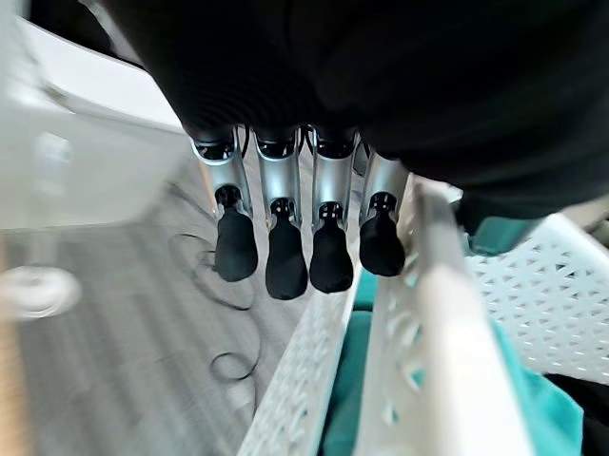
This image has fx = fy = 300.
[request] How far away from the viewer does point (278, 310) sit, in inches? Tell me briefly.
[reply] Point (278, 310) appears at a camera distance of 34.8 in.
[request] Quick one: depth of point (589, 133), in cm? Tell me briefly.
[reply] Point (589, 133) appears at a camera distance of 5.5 cm.
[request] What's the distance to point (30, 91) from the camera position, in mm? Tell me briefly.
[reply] Seen from the camera, point (30, 91) lies at a depth of 461 mm.
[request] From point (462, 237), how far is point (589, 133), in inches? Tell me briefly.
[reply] The distance from point (462, 237) to point (589, 133) is 2.2 in.
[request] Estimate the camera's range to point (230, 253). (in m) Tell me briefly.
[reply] The distance from the camera to point (230, 253) is 0.110 m.
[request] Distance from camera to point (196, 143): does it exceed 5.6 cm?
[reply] Yes
